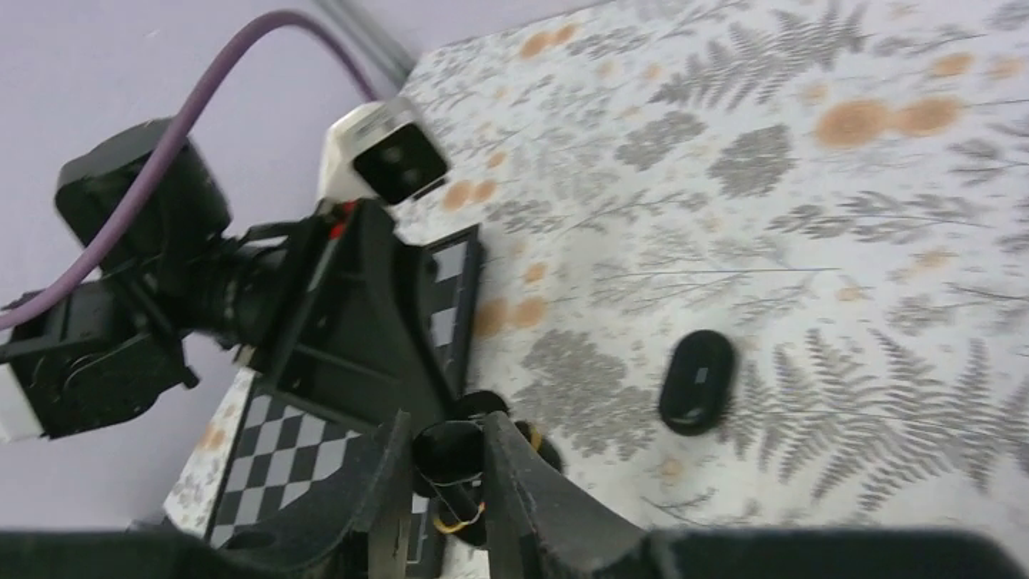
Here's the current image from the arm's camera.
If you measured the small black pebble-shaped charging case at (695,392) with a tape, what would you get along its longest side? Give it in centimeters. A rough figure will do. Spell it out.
Six centimetres.

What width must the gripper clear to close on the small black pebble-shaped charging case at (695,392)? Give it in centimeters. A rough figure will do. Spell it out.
Four centimetres.

